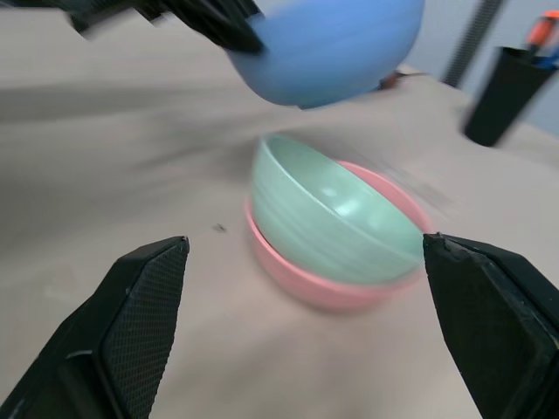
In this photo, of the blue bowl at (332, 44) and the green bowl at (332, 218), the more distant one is the blue bowl.
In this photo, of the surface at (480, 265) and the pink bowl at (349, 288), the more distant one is the pink bowl at (349, 288).
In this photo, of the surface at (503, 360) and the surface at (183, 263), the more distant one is the surface at (183, 263).
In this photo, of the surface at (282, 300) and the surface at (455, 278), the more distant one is the surface at (282, 300).
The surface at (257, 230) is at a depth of 22.3 centimeters.
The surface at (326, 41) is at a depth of 21.4 centimeters.
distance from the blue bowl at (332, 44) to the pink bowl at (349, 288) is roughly 15.1 centimeters
